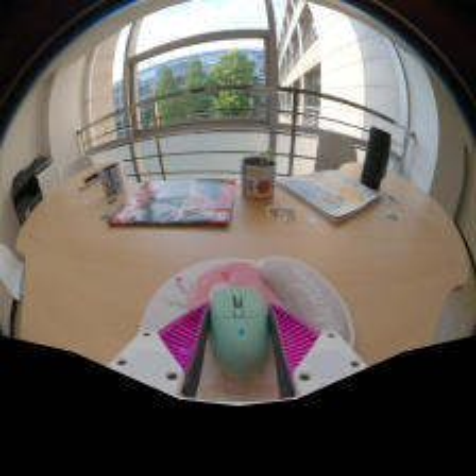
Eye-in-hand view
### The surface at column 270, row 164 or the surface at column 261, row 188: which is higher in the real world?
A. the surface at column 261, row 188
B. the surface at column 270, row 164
B

